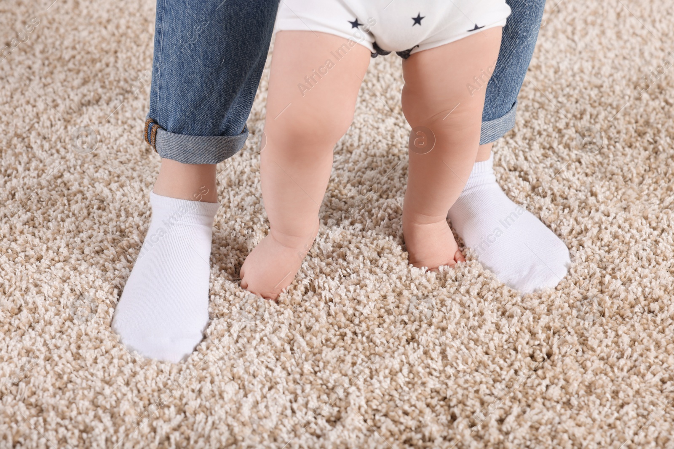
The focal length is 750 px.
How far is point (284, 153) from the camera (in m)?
0.742
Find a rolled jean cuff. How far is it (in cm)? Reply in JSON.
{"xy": [193, 145], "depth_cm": 86.9}
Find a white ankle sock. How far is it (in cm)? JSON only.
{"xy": [169, 282], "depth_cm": 85.7}
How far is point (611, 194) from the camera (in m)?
1.028
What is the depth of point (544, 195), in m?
1.039
